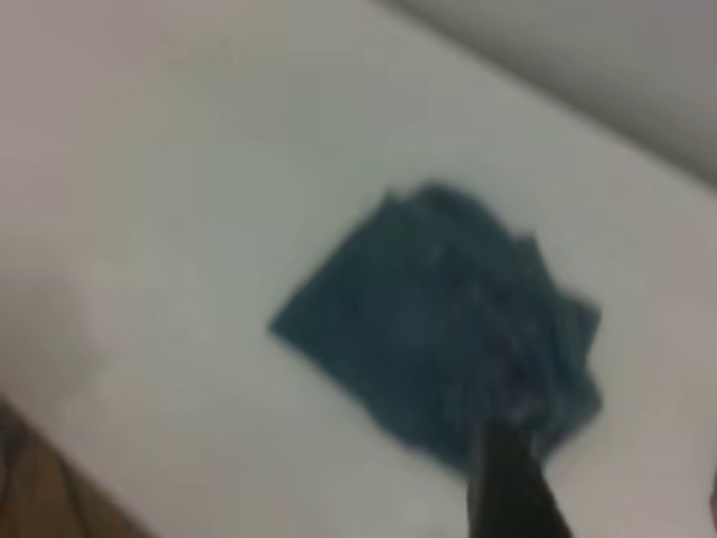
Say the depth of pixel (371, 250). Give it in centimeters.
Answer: 64.4 cm
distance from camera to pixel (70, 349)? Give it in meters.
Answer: 0.632 m
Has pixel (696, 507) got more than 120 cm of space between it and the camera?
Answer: nope
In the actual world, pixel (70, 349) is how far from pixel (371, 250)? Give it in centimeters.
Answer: 29.2 cm
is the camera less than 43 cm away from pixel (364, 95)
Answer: nope
